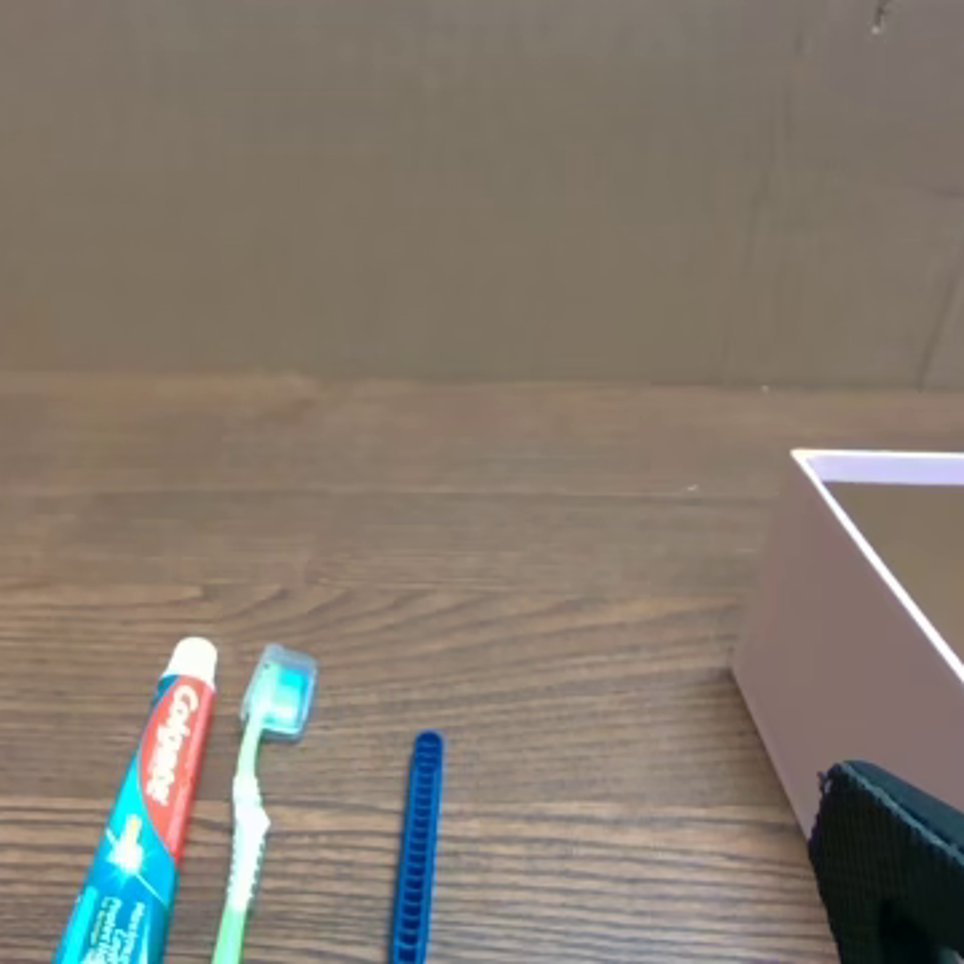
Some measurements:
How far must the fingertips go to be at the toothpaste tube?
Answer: approximately 0.192 m
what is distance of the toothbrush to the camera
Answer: approximately 0.334 m
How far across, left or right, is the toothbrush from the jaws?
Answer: left: 0.043 m
